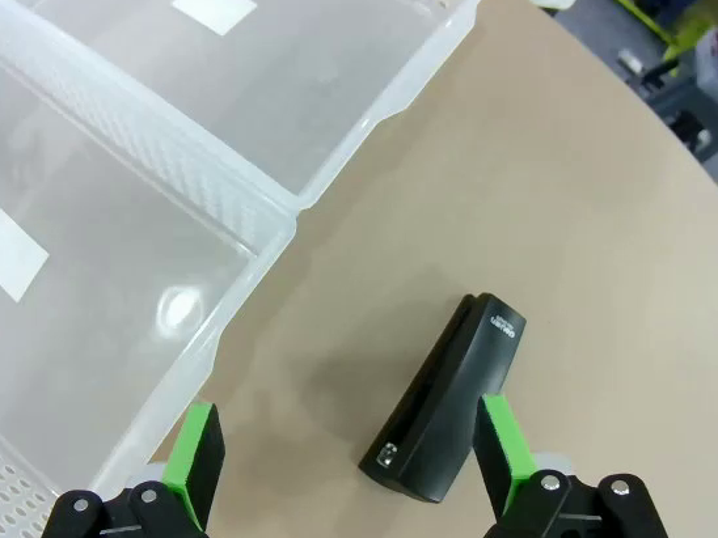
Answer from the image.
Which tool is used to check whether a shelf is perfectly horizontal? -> A spirit level
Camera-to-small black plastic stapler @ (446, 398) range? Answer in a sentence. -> The estimated depth of the small black plastic stapler @ (446, 398) from the camera is 0.219 m.
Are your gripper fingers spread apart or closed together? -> They are spread apart, with a wide gap between them.
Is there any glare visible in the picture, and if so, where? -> Yes, there is a bright spot of reflected light on the clear plastic at the left.
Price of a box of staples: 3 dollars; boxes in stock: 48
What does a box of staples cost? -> 3 dollars
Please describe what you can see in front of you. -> A black stapler lies on a beige tabletop, next to a translucent plastic container that fills the upper left. Two dark gripper fingers with green pads reach in from the bottom edge. Some blurry grey and yellow-green items are visible past the table edge in the top right corner.
